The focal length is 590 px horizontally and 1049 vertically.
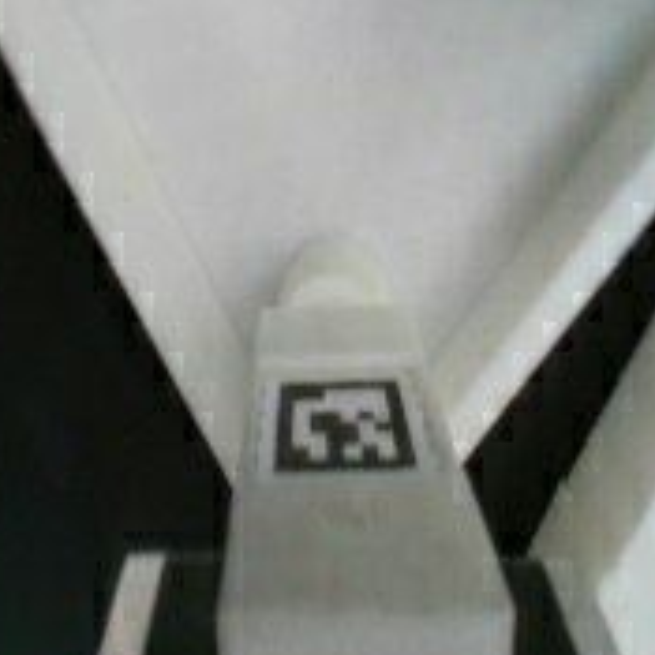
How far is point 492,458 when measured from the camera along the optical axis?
16.5 centimetres

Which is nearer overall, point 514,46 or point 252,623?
point 252,623

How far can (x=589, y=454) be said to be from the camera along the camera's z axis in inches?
6.35

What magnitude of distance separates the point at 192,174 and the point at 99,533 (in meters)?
0.067

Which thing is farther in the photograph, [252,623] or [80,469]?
[80,469]

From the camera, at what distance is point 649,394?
148mm

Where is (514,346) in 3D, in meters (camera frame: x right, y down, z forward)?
(0.041, 0.002, 0.130)

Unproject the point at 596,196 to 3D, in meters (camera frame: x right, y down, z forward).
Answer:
(0.059, -0.016, 0.132)

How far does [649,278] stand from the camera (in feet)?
0.512

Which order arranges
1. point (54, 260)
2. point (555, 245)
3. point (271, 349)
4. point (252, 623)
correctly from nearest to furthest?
point (252, 623) < point (271, 349) < point (555, 245) < point (54, 260)

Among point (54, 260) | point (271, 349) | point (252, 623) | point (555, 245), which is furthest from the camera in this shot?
point (54, 260)

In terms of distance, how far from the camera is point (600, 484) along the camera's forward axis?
15.2 centimetres

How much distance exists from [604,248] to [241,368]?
86 mm

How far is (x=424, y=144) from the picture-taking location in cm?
15.0

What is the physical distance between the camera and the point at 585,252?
0.127m

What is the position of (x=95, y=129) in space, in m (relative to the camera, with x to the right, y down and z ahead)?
(-0.054, -0.026, 0.135)

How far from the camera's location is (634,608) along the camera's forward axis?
0.138m

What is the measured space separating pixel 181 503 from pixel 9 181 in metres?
0.068

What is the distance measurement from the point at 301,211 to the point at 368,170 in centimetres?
1.9

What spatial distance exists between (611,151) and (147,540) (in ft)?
0.444

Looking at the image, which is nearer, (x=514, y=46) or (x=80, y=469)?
(x=514, y=46)

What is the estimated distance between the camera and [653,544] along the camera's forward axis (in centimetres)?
13.6

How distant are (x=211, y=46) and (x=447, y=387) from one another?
0.076 meters
